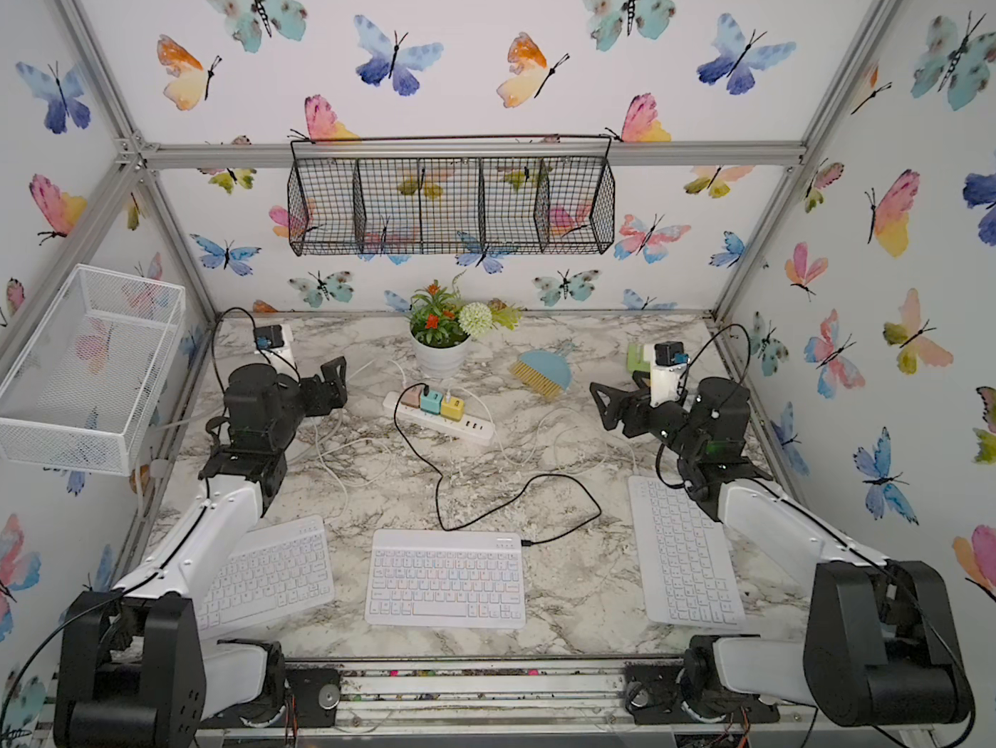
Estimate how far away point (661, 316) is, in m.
1.241
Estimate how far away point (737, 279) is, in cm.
117.3
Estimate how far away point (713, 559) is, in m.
0.872
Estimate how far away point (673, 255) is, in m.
1.157
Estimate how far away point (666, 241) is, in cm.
112.9
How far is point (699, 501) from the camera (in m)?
0.665
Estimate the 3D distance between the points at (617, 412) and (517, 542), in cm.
28.7
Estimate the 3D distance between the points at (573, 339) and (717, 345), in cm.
33.0
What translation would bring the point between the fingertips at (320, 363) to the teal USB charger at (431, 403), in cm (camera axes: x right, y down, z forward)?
17.3, 7.4, 15.2
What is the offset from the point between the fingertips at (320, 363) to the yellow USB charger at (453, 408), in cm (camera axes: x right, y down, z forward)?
21.4, 8.4, 14.3
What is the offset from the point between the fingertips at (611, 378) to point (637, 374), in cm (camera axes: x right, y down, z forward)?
4.4, -0.8, 0.8
